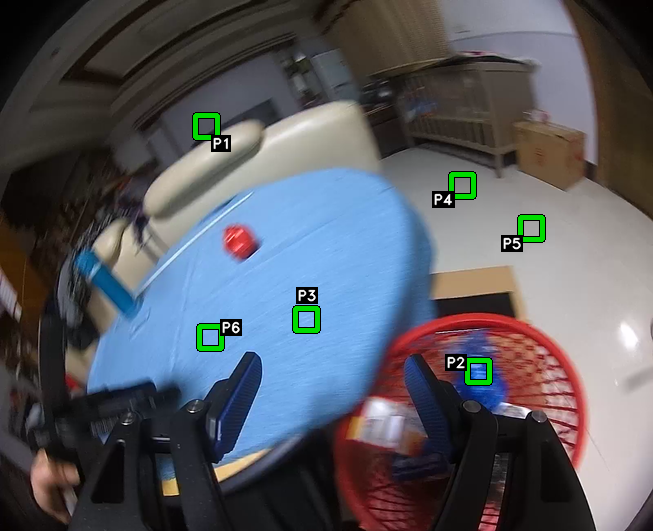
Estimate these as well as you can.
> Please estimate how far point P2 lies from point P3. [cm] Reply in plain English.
About 18.6 centimetres.
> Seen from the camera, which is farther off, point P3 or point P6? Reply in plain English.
I think point P6.
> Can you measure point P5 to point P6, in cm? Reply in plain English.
Straight line: 143.2 centimetres.
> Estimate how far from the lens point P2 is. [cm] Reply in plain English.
20.1 centimetres or so.
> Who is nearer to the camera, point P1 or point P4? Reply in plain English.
Point P4 is nearer.
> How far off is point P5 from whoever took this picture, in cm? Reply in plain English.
It's about 97.5 centimetres away.
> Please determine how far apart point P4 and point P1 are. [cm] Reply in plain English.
Approximately 436.2 centimetres.
